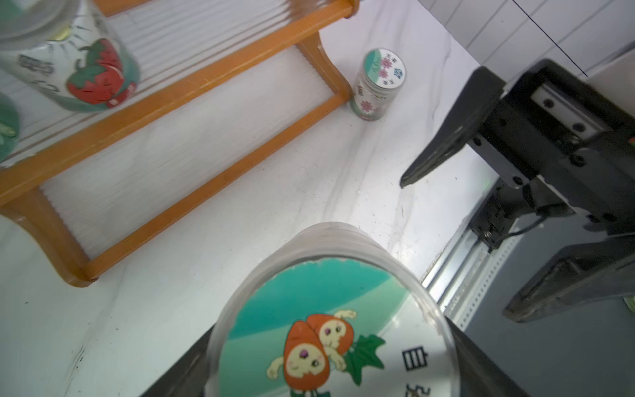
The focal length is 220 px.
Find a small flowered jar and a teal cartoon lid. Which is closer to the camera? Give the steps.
Small flowered jar: at (377, 89), depth ≈ 36.5 cm
Teal cartoon lid: at (319, 326), depth ≈ 6.6 cm
Compare the depths: 6.6 < 36.5
Closer to the camera: teal cartoon lid
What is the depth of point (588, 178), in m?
0.13
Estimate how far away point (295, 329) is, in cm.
6.6
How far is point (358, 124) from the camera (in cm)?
44.1
